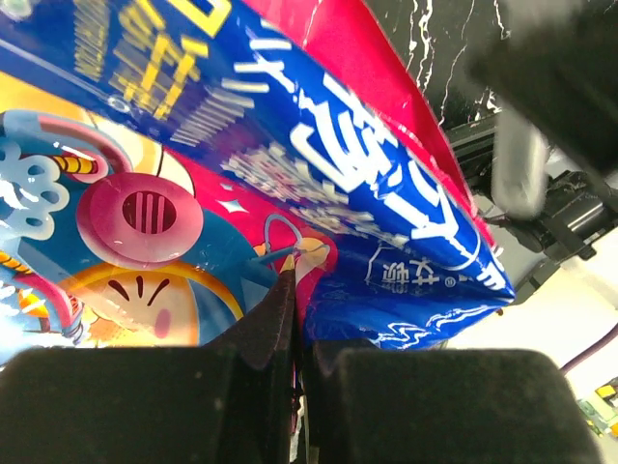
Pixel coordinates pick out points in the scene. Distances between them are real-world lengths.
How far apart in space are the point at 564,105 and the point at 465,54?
20.8 centimetres

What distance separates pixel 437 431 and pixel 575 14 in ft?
0.61

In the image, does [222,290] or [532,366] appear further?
[222,290]

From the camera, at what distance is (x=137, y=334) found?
0.14 meters

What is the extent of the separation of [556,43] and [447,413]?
18.1cm

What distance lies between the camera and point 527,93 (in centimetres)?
16.9

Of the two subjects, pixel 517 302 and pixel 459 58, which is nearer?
pixel 459 58

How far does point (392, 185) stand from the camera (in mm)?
90

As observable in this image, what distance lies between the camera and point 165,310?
5.41 inches

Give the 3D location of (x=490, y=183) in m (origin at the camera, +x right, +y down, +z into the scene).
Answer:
(0.232, -0.064, 0.463)

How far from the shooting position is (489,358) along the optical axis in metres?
0.03

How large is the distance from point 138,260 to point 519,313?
3.161 ft

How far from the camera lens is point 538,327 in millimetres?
878

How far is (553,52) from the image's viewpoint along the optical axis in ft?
0.51

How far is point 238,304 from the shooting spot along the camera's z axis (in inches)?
5.47

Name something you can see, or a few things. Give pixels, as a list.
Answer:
- bag (338,145)

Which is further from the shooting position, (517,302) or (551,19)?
(517,302)

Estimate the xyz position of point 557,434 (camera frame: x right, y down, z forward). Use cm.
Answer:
(2.0, 1.6, 2.9)
